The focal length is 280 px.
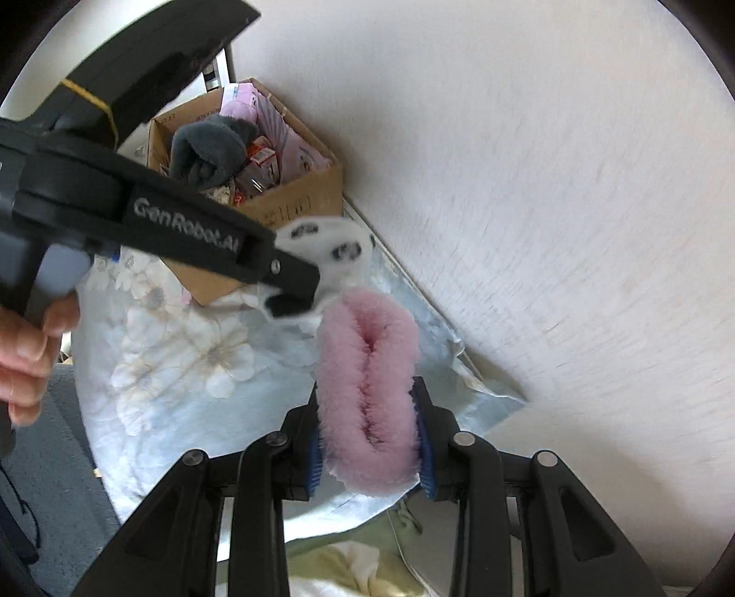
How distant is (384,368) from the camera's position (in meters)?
0.10

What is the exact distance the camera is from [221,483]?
2.19 inches

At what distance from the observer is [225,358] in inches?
7.75

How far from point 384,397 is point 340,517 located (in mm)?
129

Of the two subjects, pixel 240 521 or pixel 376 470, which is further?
pixel 376 470

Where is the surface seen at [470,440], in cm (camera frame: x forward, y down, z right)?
(7.0, 3.6, 2.9)

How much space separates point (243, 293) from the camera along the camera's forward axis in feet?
0.75

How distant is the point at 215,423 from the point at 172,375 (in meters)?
0.06

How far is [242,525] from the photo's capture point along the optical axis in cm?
4.2

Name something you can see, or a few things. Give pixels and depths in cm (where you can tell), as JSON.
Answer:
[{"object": "fluffy pink sock folded double", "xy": [368, 395], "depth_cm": 9.2}, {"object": "rolled grey fleece sock", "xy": [207, 147]}, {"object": "pink printed packet", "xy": [294, 138]}, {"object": "open brown cardboard box", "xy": [303, 193]}, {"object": "white textured wall", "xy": [528, 193]}]

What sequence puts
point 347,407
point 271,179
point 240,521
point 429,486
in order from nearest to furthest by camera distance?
point 240,521, point 429,486, point 347,407, point 271,179

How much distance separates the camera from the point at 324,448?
7.9cm

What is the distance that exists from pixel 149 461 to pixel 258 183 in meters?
0.28

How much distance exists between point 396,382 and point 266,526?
2.51 inches

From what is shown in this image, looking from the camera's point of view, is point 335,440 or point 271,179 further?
point 271,179

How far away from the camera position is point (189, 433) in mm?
169

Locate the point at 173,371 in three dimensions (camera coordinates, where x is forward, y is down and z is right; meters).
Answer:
(0.187, 0.050, -0.157)

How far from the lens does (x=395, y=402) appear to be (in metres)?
0.09
